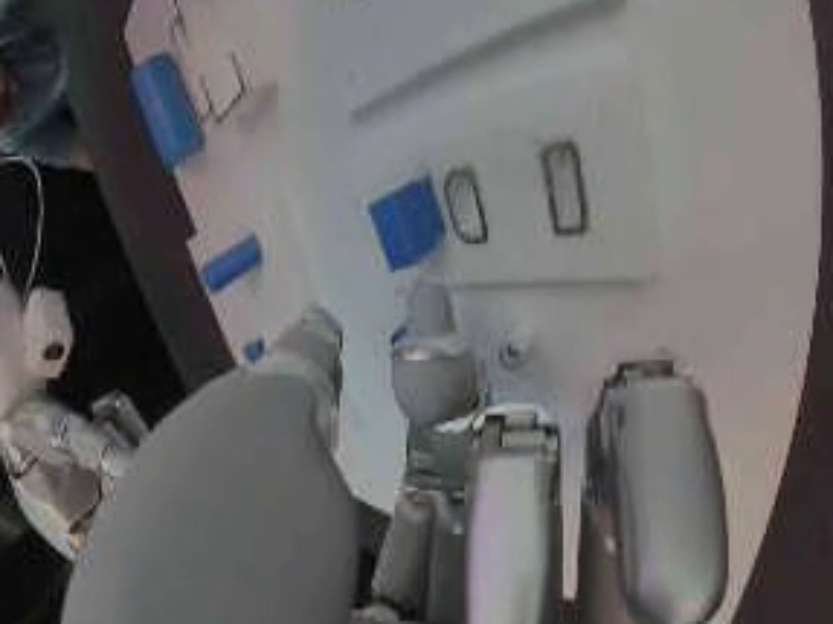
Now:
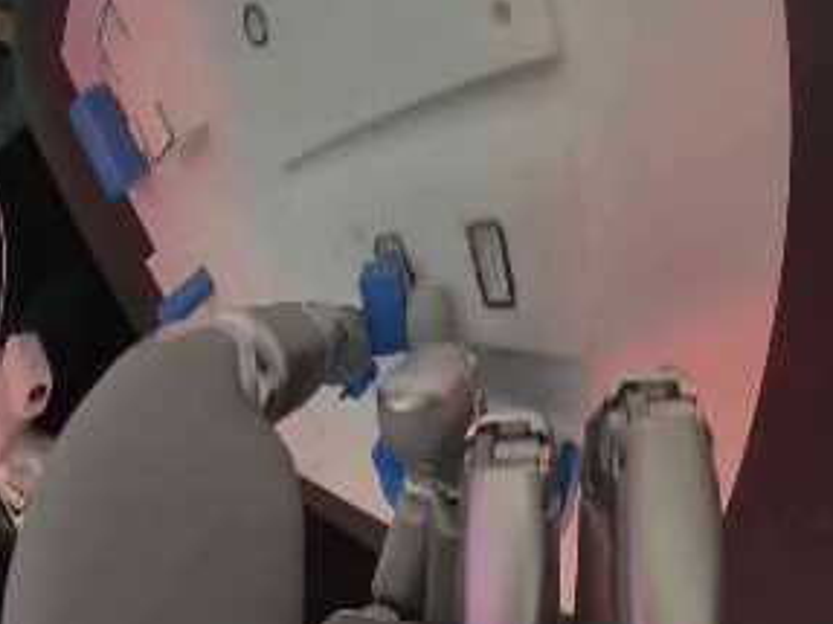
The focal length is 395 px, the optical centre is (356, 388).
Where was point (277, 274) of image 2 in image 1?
[332, 234]
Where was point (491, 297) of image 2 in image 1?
[562, 223]
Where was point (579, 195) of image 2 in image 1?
[643, 122]
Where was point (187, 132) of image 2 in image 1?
[255, 88]
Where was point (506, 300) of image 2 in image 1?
[577, 225]
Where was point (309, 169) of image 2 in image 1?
[380, 116]
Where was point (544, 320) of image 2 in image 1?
[613, 244]
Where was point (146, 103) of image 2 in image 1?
[218, 55]
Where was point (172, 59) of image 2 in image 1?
[250, 14]
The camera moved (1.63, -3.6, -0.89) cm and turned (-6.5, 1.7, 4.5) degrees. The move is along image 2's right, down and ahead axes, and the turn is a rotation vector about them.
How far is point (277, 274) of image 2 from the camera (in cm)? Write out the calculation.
Match in image 1: (332, 234)
Lens distortion: too large to triangulate
Depth by eye ≈ 19.2 cm
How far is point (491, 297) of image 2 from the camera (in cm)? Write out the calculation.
Match in image 1: (562, 223)
Lens distortion: too large to triangulate
Depth by eye ≈ 11.6 cm
